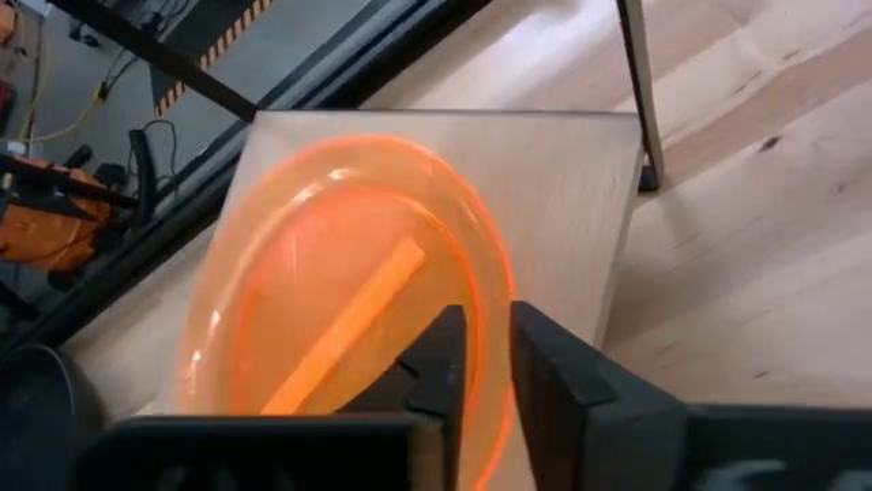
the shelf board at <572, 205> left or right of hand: right
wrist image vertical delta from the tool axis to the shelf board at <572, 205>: up 1.9 cm
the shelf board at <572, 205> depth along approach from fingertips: 3.9 cm
